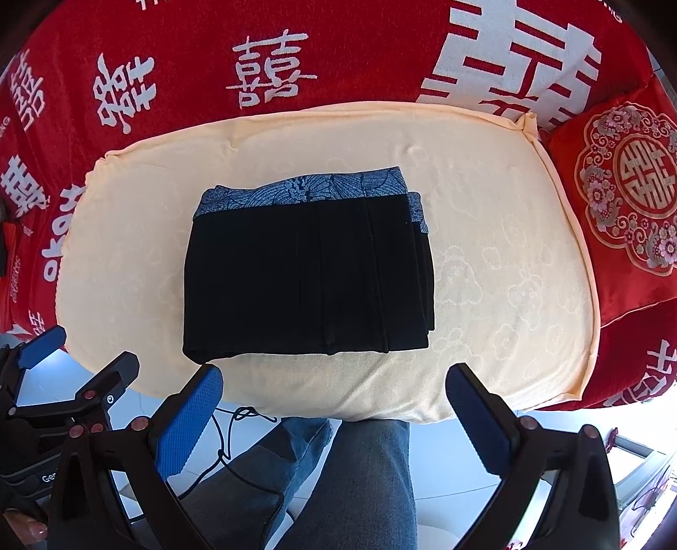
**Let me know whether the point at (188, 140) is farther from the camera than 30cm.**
yep

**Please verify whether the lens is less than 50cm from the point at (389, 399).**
yep

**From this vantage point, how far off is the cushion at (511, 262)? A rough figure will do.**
36cm

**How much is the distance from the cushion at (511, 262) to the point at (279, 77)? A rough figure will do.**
50cm

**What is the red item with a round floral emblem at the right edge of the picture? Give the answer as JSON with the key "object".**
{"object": "cushion"}

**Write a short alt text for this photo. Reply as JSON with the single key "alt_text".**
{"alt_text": "Overhead view of a folded black garment with a blue patterned edge on a cream cloth, with red fabric around it and black gripper jaws in the foreground."}

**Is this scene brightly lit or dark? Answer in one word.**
Bright

